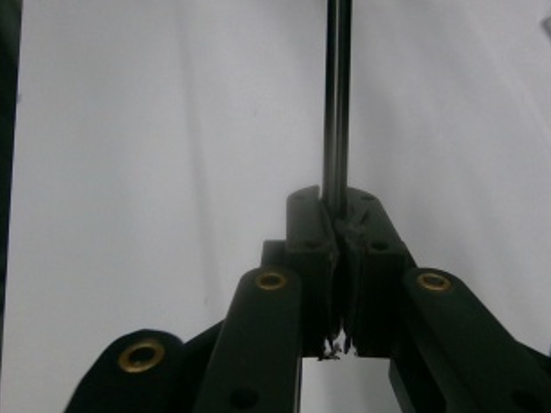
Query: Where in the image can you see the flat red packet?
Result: I'd need a view that shows the flat red packet, and this one doesn't.
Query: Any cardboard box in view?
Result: no
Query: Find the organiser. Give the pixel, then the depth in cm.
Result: This photo doesn't show any organiser.
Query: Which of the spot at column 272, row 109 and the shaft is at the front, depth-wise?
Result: Looks like the shaft.
